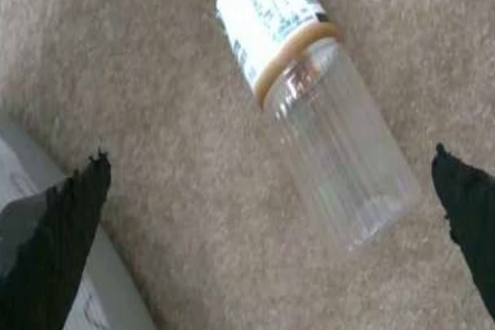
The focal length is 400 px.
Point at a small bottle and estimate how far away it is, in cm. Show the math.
Pixel: (348, 165)
Edges: (250, 88), (339, 43)
Size in pixels = √((339 - 250)² + (88 - 43)²) = 100 px
True size ≈ 5.1 cm
Depth = focal length · true size / size in pixels = 400 · 5.1 / 100 = 20.4 cm
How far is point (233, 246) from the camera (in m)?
0.274
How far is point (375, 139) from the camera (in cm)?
21.3
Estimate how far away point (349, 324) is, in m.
0.245
